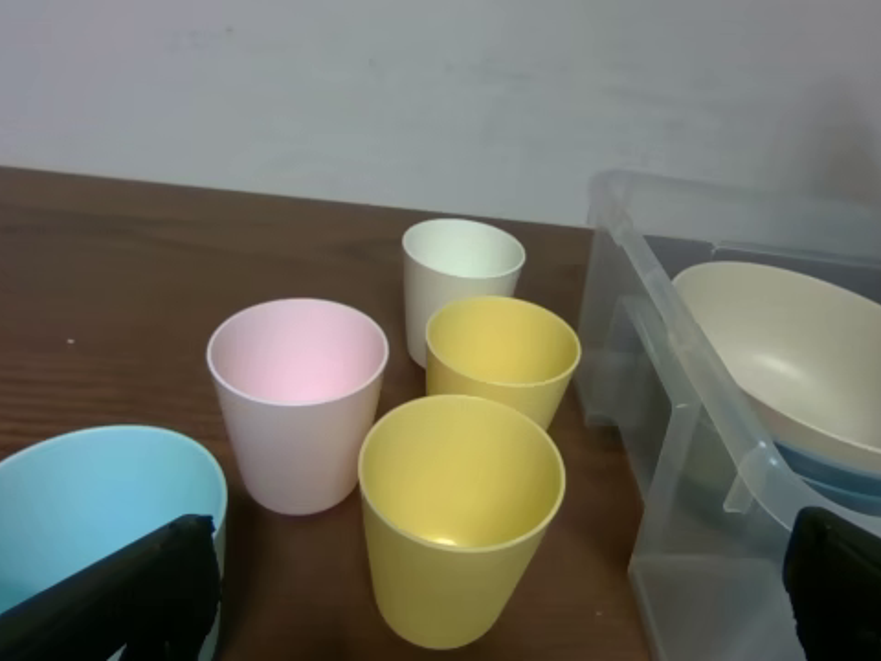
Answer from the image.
Taking x as the pixel column, increasing rightward, which object would argmin over x return: the pink cup @ (296, 357) or the blue cup @ (96, 485)?
=> The blue cup.
Interpolating halfway from the pink cup @ (296, 357) toward the white cup @ (463, 256), is the new point to the left or right of where you started?
=> Right.
If the white cup @ (463, 256) were turned to face away from the blue cup @ (96, 485), which way would it face in the image, right or left?
=> Right.
A horizontal line sweeps up the photo from the bottom edge. Which of the blue cup @ (96, 485) or the pink cup @ (296, 357) does it touch first?
=> The blue cup.
